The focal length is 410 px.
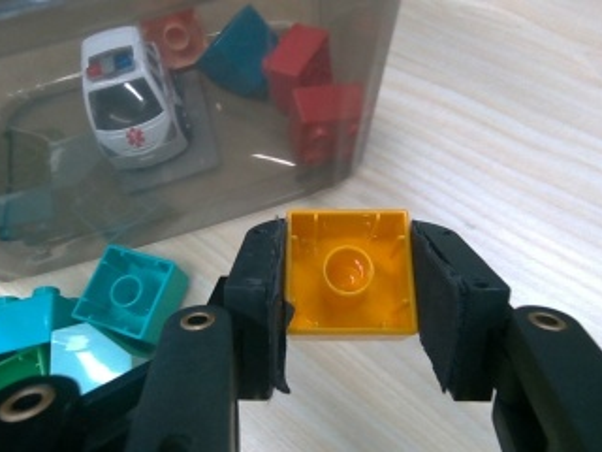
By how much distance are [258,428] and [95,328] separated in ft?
0.235

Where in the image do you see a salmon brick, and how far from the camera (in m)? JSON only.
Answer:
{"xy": [174, 29], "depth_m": 0.091}

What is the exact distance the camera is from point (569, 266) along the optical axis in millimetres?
172

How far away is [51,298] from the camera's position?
157mm

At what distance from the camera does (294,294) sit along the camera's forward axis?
9.4cm

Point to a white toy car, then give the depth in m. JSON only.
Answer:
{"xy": [130, 95], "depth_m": 0.107}

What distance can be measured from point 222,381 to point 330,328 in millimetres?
40

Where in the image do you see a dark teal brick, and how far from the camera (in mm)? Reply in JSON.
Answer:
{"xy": [239, 51], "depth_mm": 106}

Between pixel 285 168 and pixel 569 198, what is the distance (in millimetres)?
133

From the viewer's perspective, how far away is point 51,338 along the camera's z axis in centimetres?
14.9

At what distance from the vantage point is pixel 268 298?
0.235ft

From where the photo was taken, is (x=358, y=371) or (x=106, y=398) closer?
(x=106, y=398)

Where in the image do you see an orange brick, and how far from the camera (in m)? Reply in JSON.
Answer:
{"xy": [350, 274], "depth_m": 0.094}

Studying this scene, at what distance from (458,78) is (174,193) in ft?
0.543

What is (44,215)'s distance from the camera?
0.480ft

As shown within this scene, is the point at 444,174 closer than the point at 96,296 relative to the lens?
No

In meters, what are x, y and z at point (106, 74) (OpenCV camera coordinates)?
(-0.046, -0.036, 0.098)

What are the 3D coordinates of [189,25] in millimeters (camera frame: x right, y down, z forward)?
(-25, -45, 92)

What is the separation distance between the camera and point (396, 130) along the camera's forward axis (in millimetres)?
212

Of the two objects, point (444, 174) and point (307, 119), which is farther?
point (444, 174)

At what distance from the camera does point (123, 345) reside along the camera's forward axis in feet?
0.487
